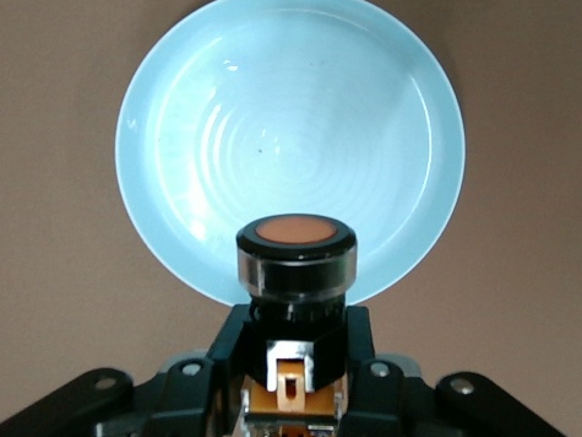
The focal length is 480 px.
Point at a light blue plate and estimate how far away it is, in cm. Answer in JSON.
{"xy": [289, 100], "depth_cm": 25.5}
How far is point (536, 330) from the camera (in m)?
0.327
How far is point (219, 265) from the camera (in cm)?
28.2
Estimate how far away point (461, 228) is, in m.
0.295
